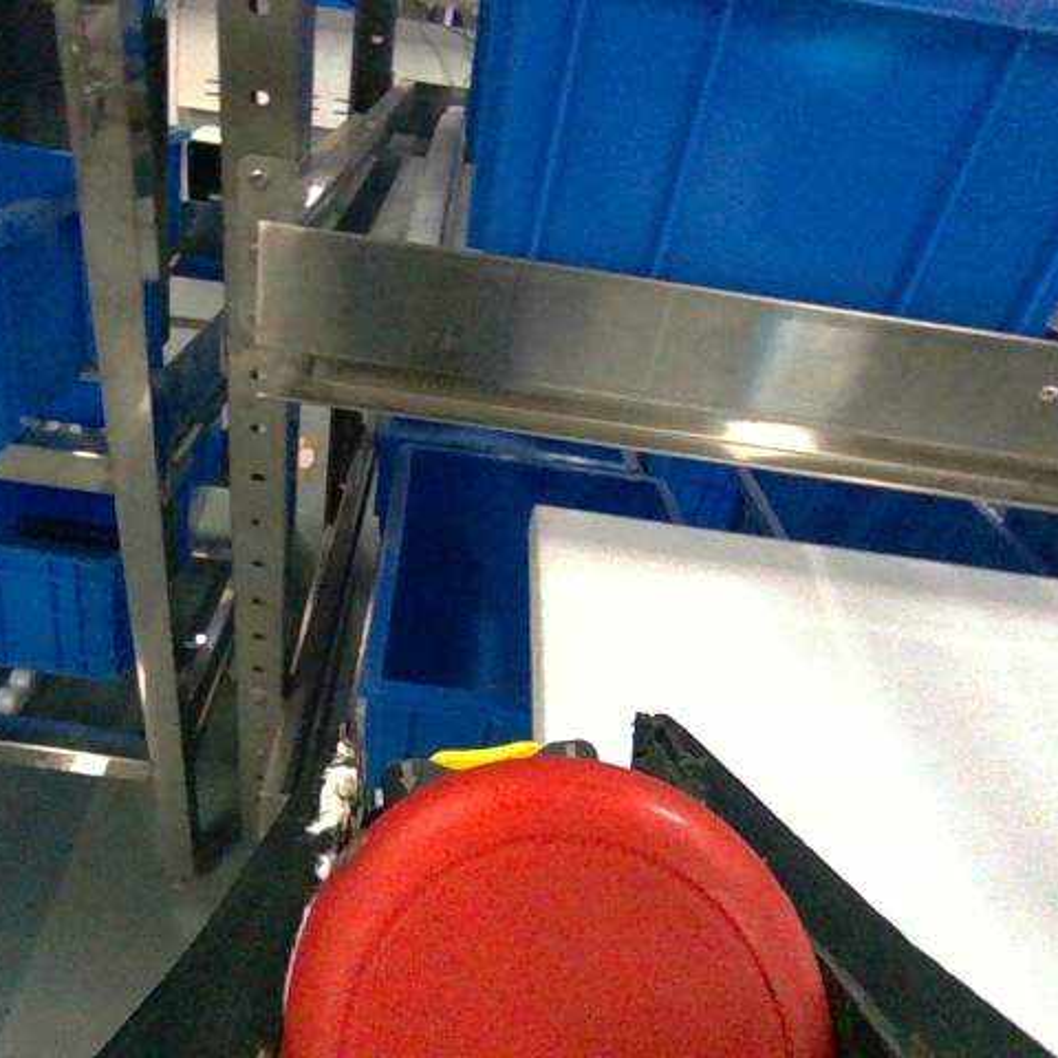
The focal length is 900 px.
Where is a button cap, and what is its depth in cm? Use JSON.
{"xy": [558, 915], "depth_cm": 6.4}
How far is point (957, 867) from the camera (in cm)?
43.8
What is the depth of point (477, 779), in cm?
6.9
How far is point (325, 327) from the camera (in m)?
0.486
